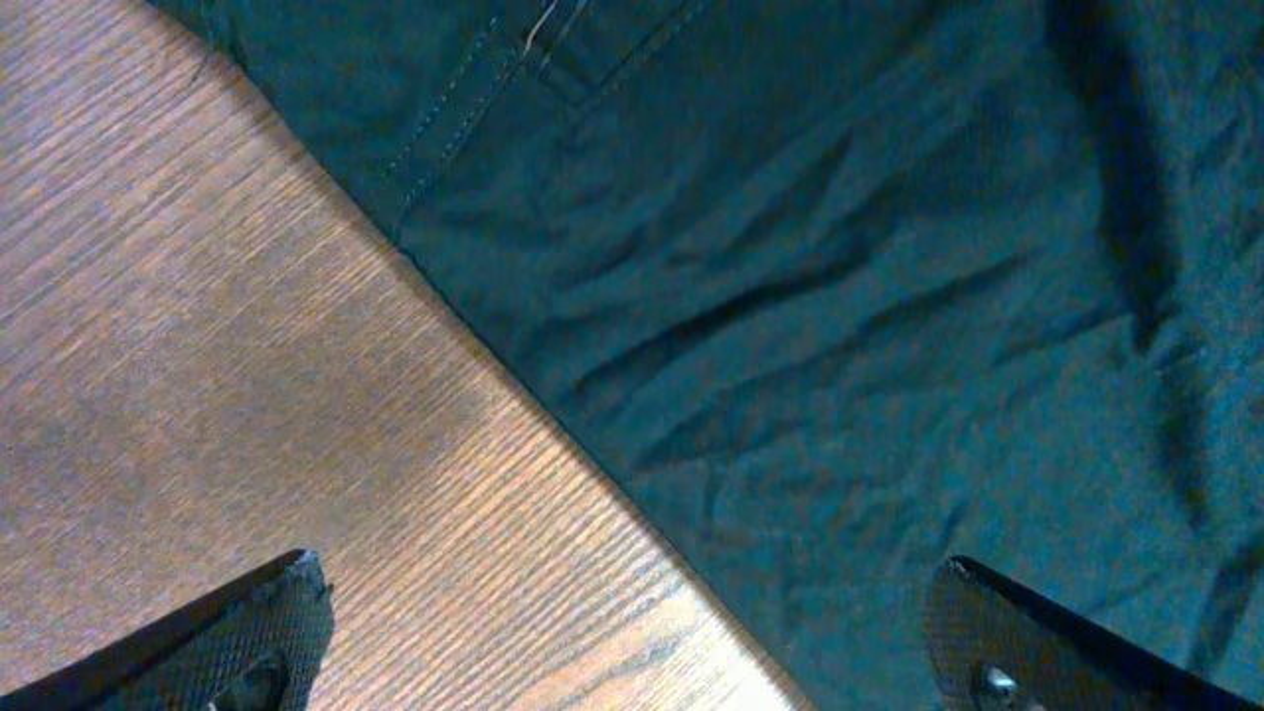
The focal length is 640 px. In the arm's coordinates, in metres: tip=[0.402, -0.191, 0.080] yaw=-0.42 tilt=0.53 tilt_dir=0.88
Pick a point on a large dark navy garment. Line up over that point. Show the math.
Large dark navy garment: pixel (840, 237)
Spot straight below the gripper: (578, 499)
Offset right in the image ~ 0.083 m
Offset up in the image ~ 0.081 m
Image right, in the arm's axes = (cos(yaw), sin(yaw)) = (cos(-0.42), sin(-0.42)) = (0.913, -0.408)
Image up, in the arm's axes = (-sin(yaw), cos(yaw)) = (0.408, 0.913)
Move = offset right * image right + offset up * image up = 0.083 * (0.913, -0.408) + 0.081 * (0.408, 0.913) = (0.109, 0.040) m
Target = tip + move = (0.402, -0.191) + (0.109, 0.040) = (0.511, -0.151) m
Distance to move = sqrt(0.109**2 + 0.040**2) = 0.116 m
Lined up to begin with (within 0.02 m)? 0.116 >= 0.02, so no
